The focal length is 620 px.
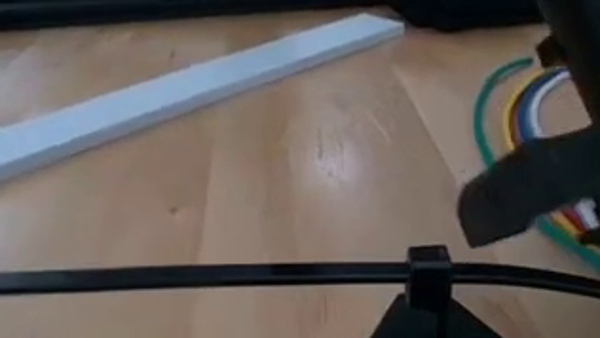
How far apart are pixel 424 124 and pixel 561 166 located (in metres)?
0.217

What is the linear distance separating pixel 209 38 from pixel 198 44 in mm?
18

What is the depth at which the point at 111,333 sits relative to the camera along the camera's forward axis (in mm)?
241

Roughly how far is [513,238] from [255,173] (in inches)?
5.67

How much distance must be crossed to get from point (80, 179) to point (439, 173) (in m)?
0.195

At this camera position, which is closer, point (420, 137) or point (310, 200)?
point (310, 200)

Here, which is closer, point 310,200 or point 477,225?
point 477,225

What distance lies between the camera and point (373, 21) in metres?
0.549

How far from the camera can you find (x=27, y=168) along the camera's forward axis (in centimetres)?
36.4

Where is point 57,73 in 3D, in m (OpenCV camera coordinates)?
(-0.185, -0.073, 0.508)

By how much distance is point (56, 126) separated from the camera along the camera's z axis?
39.4 centimetres

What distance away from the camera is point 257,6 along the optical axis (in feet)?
2.020

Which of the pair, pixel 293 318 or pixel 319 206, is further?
pixel 319 206

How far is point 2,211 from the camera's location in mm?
330

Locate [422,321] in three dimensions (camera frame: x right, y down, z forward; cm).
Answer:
(1.9, 2.3, 9.0)

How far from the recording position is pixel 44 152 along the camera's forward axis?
1.210 ft

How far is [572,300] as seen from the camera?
231 mm
